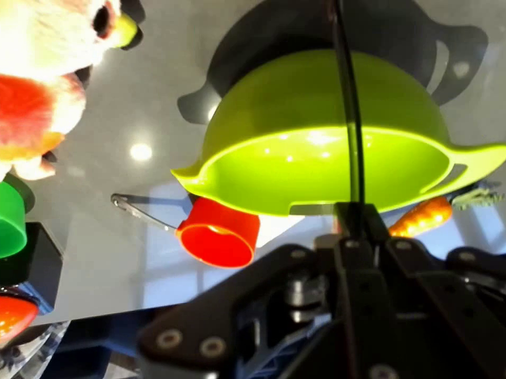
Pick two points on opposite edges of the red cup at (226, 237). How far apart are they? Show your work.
Physical size: about 8.5 cm
Endpoints: (182, 222), (254, 247)
Apparent size = sqrt((254 - 182)^2 + (247 - 222)^2) = 76 px
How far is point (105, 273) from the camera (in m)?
0.592
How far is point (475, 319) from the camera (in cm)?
8.6
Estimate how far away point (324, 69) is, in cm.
21.6
